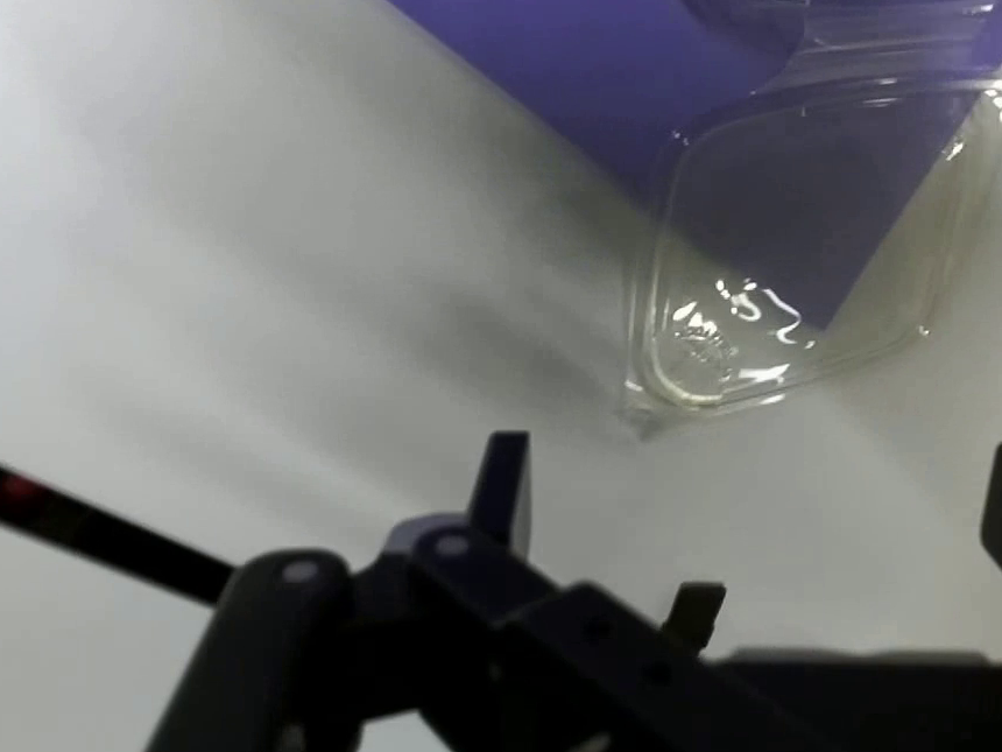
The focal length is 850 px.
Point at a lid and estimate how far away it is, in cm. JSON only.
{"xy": [828, 180], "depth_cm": 36.0}
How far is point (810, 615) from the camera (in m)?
0.463
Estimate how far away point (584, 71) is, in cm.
29.6
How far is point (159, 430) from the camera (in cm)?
28.0
